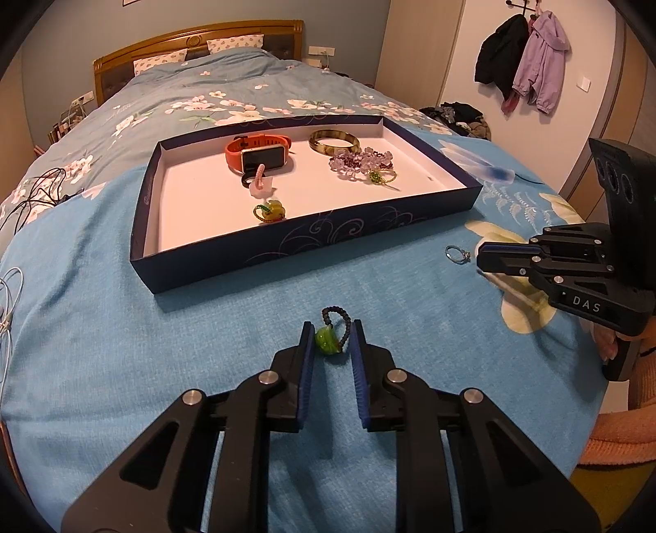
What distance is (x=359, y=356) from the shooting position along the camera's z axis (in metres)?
0.10

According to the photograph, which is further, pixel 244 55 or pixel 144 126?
pixel 244 55

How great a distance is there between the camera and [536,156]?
1065 mm

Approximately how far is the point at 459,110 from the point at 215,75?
1579 millimetres

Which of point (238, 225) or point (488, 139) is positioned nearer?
point (238, 225)

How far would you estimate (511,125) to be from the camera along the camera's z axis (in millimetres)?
1141

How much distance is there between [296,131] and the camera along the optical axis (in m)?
0.28

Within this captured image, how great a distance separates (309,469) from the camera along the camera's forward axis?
0.281 ft

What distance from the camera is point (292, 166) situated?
0.787ft

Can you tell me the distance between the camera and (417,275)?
0.557ft

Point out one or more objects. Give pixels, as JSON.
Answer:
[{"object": "green-stone ring", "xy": [328, 341]}]

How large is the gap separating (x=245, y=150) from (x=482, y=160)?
0.38m

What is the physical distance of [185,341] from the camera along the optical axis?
11.8 centimetres

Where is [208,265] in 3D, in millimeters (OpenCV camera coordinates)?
(-73, 1, 138)

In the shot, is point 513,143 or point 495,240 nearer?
point 495,240

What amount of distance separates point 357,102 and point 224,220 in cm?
88.0

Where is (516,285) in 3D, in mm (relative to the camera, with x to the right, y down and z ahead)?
(160, 19, 176)

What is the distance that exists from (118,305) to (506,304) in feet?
0.92
